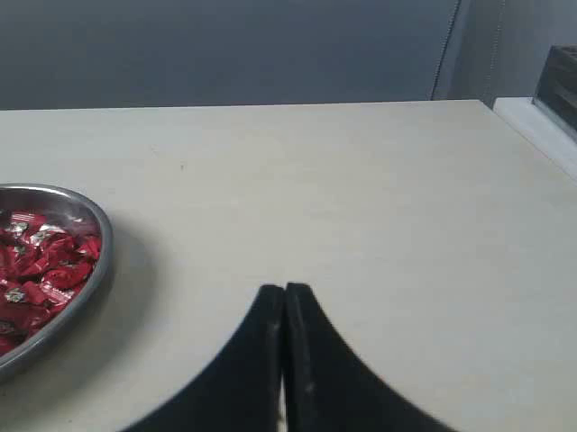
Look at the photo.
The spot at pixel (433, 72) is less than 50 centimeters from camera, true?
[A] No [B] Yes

A

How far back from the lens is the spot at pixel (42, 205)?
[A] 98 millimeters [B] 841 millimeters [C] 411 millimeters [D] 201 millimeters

C

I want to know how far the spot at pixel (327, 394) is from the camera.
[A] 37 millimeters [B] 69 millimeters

B

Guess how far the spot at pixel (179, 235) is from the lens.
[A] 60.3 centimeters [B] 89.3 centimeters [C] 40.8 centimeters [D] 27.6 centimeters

C

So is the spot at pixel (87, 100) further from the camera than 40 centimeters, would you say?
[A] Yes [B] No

A

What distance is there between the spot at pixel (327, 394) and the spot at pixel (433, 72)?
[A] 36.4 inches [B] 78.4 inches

A

